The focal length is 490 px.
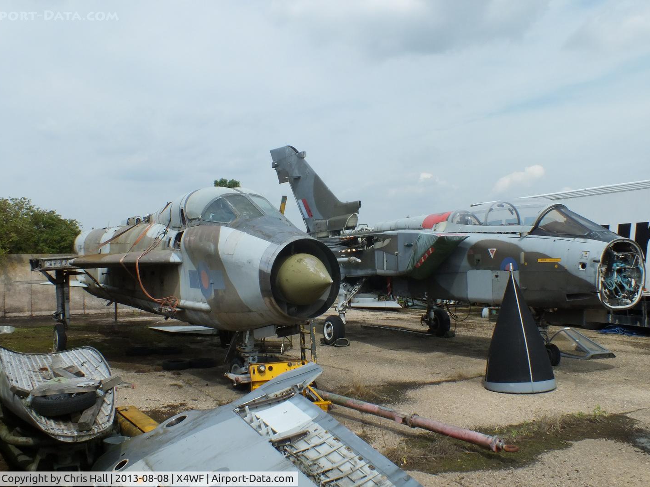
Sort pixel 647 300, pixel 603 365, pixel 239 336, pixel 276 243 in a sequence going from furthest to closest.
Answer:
pixel 647 300
pixel 603 365
pixel 239 336
pixel 276 243

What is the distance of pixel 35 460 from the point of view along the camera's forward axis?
3434 mm

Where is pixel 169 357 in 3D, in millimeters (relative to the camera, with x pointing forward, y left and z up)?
(8968, 2872, -2113)

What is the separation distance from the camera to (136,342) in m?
10.9

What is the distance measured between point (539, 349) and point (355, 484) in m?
4.85

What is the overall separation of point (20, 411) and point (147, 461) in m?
1.14

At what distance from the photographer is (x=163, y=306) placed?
695 centimetres

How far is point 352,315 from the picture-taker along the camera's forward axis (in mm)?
17050

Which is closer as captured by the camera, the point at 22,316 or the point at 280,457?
the point at 280,457

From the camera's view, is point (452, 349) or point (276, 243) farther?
point (452, 349)

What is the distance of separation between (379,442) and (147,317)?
13.4 m

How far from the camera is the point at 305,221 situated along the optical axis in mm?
14764

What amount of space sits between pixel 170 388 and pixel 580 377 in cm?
605

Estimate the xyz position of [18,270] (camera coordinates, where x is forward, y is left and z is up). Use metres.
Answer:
(15.96, 10.11, -0.88)

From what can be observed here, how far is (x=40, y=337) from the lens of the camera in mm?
11496

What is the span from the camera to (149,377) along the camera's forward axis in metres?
7.26

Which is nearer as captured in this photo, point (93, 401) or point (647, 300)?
point (93, 401)

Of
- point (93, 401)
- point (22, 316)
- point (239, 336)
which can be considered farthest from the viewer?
point (22, 316)

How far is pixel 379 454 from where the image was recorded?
2.83 metres

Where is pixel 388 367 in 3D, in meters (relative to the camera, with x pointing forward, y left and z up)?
(8.19, -1.07, -2.09)

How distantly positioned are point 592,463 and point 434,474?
1466mm

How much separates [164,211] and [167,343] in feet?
13.6

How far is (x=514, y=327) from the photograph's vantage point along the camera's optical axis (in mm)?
6597
